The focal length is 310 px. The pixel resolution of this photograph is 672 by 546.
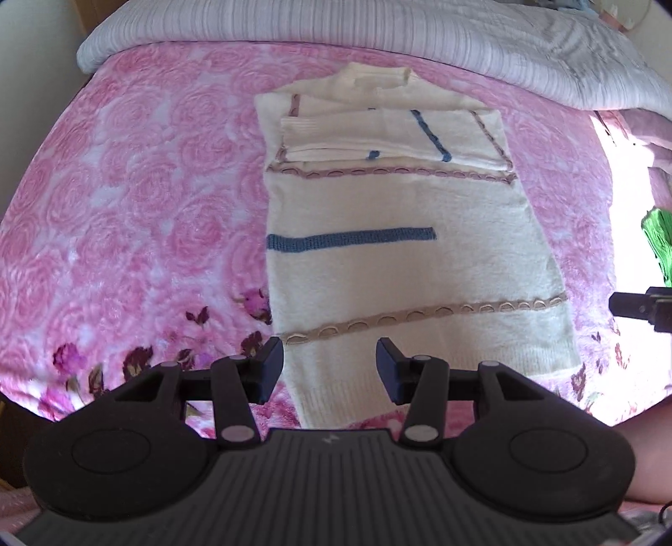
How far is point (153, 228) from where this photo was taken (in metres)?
0.38

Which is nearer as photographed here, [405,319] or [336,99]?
[405,319]

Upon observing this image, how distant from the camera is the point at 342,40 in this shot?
572mm

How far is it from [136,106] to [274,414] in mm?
609

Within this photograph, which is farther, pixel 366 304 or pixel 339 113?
pixel 339 113

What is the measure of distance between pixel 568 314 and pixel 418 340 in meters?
0.27

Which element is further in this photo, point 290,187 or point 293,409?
point 290,187

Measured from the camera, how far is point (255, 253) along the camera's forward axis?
38.5 cm

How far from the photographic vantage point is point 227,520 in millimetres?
37

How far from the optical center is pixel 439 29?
0.53 metres

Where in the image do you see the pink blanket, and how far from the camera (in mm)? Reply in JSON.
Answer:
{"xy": [126, 202], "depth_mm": 389}

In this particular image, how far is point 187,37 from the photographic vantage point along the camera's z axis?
1.752 ft

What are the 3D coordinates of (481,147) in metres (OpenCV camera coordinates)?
(0.275, -0.230, 0.485)

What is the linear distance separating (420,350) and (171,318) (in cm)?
29.9

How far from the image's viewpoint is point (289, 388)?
0.32 m

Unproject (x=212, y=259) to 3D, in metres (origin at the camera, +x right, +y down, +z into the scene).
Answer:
(-0.150, -0.018, 0.375)

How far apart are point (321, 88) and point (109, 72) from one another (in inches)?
21.46

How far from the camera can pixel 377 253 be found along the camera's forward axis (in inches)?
15.54
